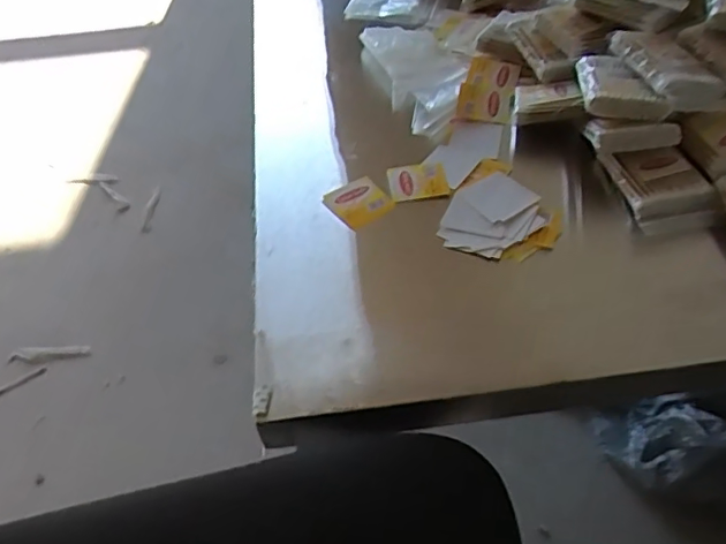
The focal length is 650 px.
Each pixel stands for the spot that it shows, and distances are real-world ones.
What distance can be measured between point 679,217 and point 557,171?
0.364ft

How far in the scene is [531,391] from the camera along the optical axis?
0.370 meters

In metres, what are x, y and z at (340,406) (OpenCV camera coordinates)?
(-0.013, 0.076, 0.367)

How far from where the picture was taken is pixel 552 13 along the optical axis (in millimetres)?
548

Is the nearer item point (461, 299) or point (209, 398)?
point (461, 299)

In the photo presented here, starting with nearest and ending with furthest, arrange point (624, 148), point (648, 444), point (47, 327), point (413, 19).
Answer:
point (624, 148), point (413, 19), point (648, 444), point (47, 327)

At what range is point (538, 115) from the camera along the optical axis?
51.7 centimetres

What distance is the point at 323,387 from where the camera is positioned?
37.4 cm

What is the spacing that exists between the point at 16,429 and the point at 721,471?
923 millimetres

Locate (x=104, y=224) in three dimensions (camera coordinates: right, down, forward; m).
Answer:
(-0.482, -0.089, 1.207)

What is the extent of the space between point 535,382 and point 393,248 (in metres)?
0.137

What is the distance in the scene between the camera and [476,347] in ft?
1.262

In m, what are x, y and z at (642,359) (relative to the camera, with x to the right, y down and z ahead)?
(0.161, 0.050, 0.372)

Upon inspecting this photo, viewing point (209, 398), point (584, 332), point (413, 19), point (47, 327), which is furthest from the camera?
point (47, 327)

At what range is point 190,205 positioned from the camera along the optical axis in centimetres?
117.1

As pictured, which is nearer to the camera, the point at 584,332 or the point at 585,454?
the point at 584,332

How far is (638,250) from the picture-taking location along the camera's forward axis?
1.431 ft

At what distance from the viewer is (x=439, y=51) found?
621mm

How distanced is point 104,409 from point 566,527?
64.6 centimetres

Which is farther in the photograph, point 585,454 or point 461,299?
point 585,454

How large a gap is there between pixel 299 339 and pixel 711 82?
0.333m

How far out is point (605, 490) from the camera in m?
0.790

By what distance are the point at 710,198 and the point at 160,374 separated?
772mm
